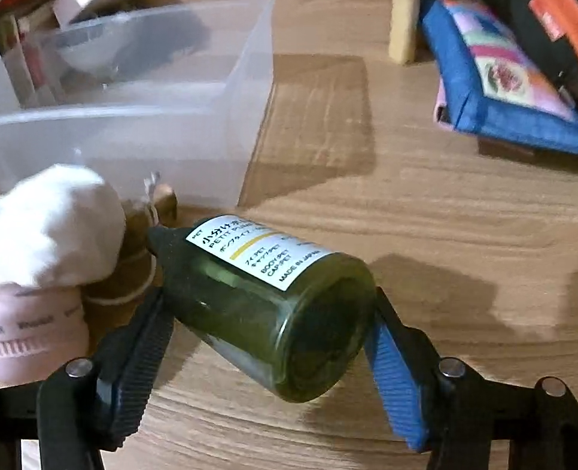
Estimate the distance between the camera and pixel x=222, y=173. Answer in metres. Format: JSON

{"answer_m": 0.189}

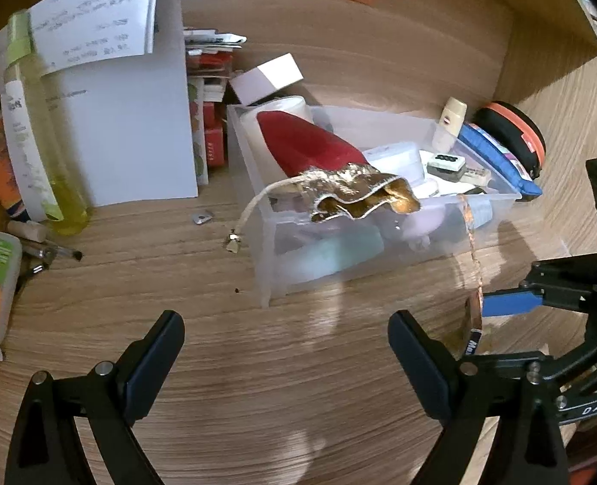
Estimate the distance between the camera and pixel x=202, y=152. Answer in metres. Format: JSON

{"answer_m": 0.232}

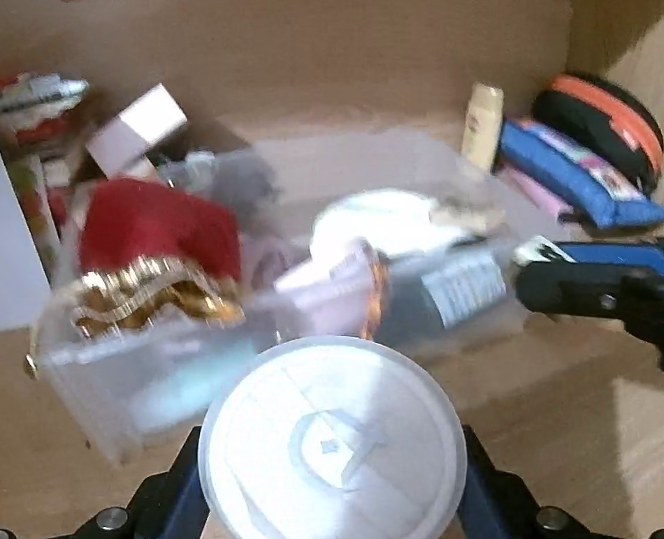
Estimate the distance between the camera and pixel x=614, y=488. Answer in metres. Format: JSON

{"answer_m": 0.161}

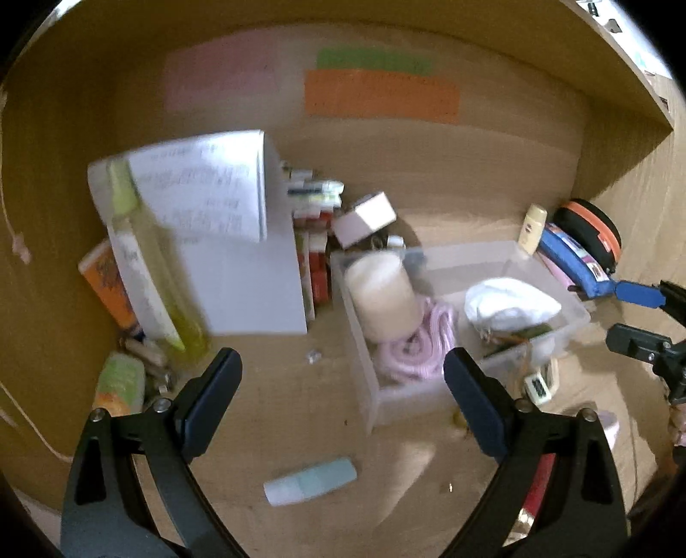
Estimate the distance between the camera and pixel x=492, y=141. Answer in metres. Format: JSON

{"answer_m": 0.322}

